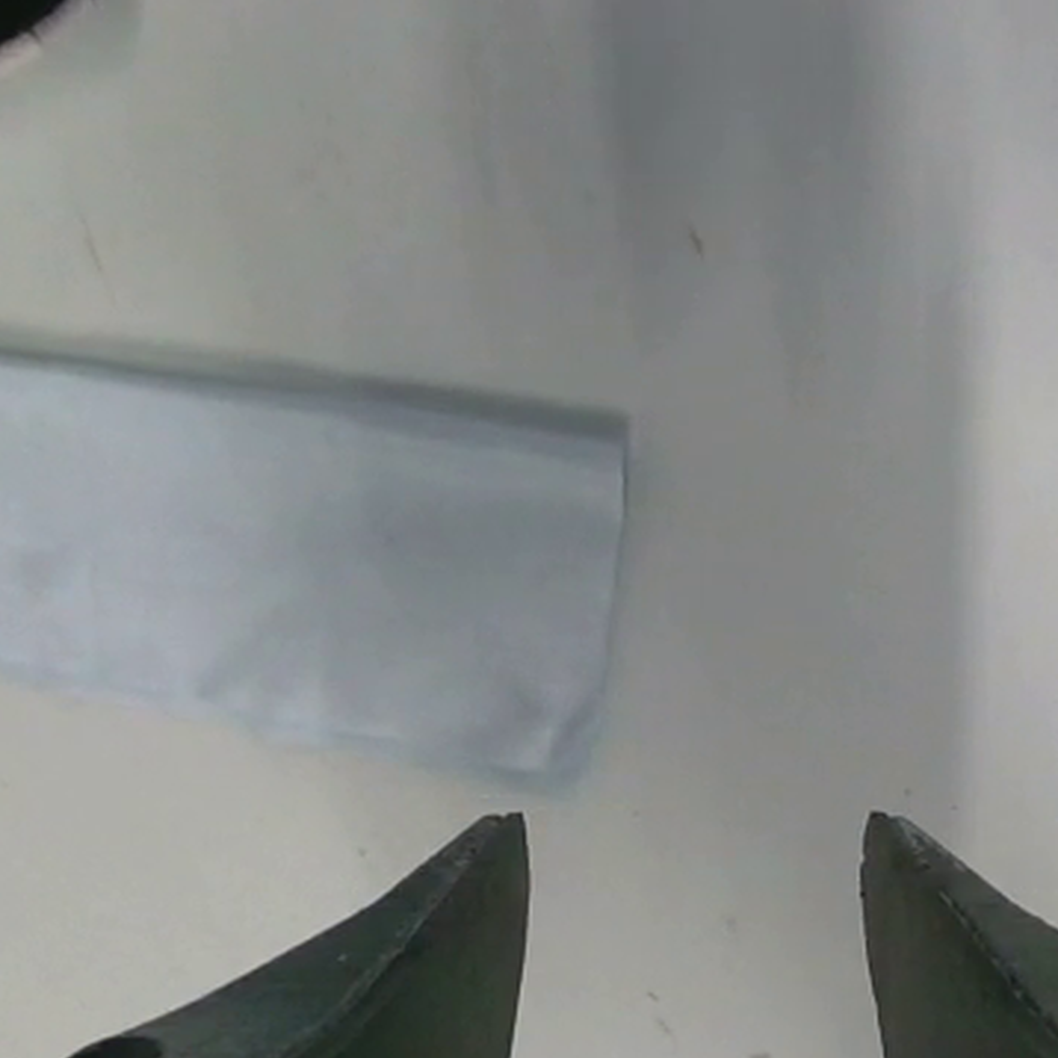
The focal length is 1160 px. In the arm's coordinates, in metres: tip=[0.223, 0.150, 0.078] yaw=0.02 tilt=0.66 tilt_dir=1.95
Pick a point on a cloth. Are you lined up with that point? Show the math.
Cloth: pixel (305, 562)
Going straight down, the gripper lands at: (779, 695)
Offset right in the image ≈ -0.092 m
Offset up in the image ≈ 0.022 m
Image right, in the arm's axes = (cos(yaw), sin(yaw)) = (cos(0.02), sin(0.02)) = (1.000, 0.020)
Image up, in the arm's axes = (-sin(yaw), cos(yaw)) = (-0.020, 1.000)
Move = offset right × image right + offset up × image up = -0.092 × (1.000, 0.020) + 0.022 × (-0.020, 1.000) = (-0.092, 0.020) m
New position = tip + move = (0.223, 0.150) + (-0.092, 0.020) = (0.131, 0.170) m
Distance to move = √((-0.092)² + 0.020²) = 0.094 m
Lined up (within 0.02 m)? 0.094 ≥ 0.02, so no
